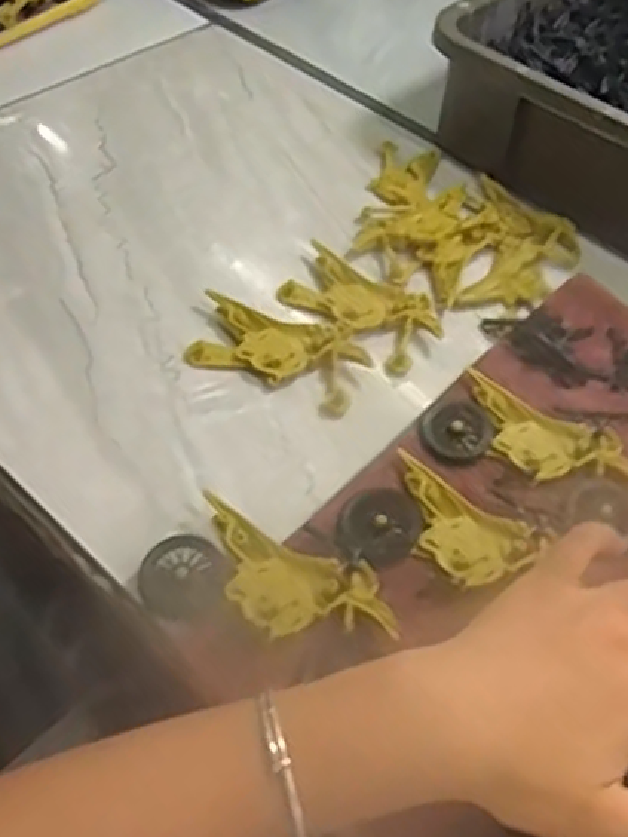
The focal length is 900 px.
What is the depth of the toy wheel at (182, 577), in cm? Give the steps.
Endpoints: (136, 577), (226, 577)
Real size ≈ 4.0 cm
Apparent size = 226 - 136 = 90 px
Depth = focal length · real size / apparent size = 900 · 4.0 / 90 = 40.0 cm
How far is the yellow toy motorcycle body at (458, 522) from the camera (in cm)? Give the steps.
Endpoints: (398, 456), (545, 544)
Real size ≈ 8.3 cm
Apparent size = √((545 - 398)² + (544 - 456)²) = 171 px
Depth = focal length · real size / apparent size = 900 · 8.3 / 171 = 43.7 cm
